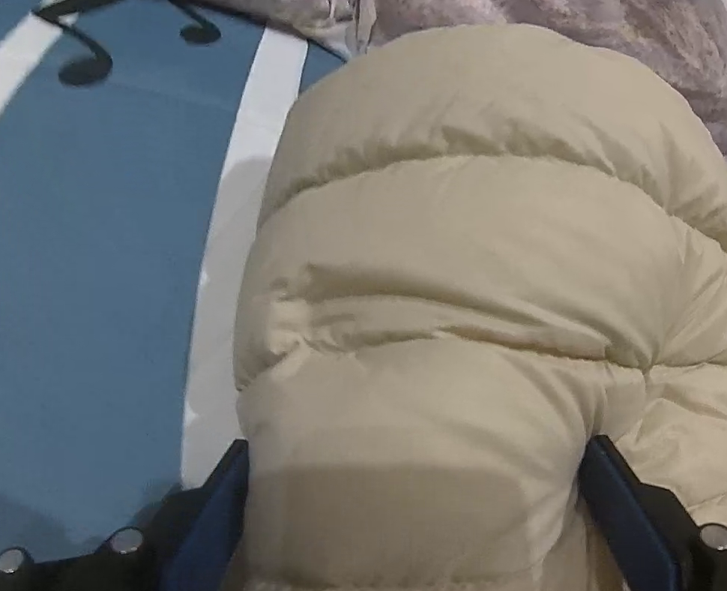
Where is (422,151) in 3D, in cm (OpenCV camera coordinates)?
(1.4, -3.6, 10.9)

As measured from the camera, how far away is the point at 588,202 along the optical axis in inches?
3.89

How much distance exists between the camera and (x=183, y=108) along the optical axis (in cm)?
17.7

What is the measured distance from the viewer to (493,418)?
85mm

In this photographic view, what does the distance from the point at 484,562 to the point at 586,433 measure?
1.53 inches

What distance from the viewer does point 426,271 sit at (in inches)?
3.83

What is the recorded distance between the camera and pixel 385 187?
0.359ft

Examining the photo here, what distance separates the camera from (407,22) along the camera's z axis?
0.804ft

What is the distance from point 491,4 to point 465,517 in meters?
0.282

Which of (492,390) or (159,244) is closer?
(492,390)

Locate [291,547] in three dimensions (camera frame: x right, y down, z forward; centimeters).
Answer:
(-1.7, 5.3, 8.7)

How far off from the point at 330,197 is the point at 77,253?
85mm

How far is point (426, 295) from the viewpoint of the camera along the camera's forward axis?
97 mm

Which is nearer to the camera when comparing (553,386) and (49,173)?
(553,386)

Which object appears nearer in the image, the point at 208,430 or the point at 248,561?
the point at 248,561

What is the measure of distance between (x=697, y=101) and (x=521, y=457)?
323 millimetres

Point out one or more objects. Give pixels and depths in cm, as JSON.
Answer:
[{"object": "bulky jacket", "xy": [486, 287], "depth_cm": 9.3}]

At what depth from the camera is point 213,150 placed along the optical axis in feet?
0.574
